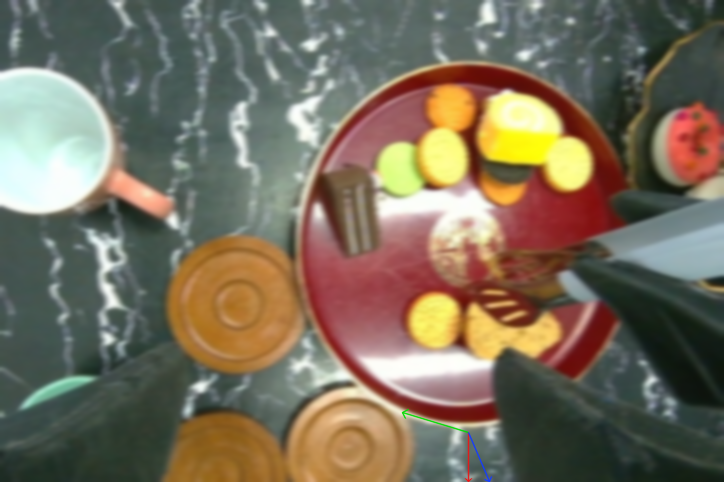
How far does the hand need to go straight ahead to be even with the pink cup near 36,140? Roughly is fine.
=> Close to 217 millimeters.
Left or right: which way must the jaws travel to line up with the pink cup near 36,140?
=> The answer is left.
